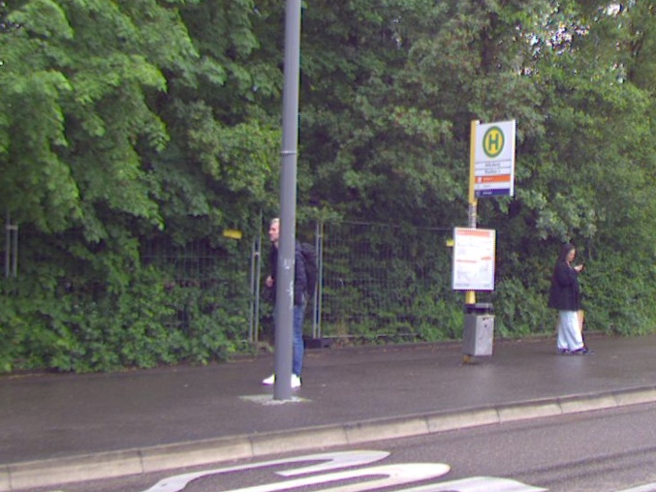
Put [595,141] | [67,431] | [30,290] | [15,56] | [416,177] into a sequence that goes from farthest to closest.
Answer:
[595,141] → [416,177] → [30,290] → [15,56] → [67,431]

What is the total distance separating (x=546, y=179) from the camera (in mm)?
17429

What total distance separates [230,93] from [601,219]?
8.33 metres

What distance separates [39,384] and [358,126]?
638 centimetres

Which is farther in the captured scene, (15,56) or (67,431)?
(15,56)

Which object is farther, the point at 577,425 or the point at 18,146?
the point at 18,146

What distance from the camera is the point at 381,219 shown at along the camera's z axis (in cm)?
1906

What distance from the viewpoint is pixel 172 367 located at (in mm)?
12806

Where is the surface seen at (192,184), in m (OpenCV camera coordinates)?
(-1.78, -0.78, 13.11)

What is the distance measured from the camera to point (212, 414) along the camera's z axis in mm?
9081

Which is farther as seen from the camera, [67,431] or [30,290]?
[30,290]

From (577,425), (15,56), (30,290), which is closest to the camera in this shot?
(577,425)

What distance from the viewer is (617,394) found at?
11146 millimetres

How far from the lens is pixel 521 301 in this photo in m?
17.6

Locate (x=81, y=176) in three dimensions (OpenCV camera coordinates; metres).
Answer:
(-2.70, -0.73, 11.05)

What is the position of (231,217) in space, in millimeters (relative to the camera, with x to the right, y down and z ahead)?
(-1350, -385, 13959)

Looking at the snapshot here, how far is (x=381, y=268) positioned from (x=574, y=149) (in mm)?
4782

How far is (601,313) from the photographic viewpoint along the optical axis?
60.8ft

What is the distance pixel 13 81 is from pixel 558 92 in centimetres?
1103

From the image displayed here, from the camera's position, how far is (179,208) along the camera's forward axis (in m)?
13.1

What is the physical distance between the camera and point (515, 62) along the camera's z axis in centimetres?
1616

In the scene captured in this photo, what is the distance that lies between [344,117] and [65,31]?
5.62m

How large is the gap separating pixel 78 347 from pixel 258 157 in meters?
3.39
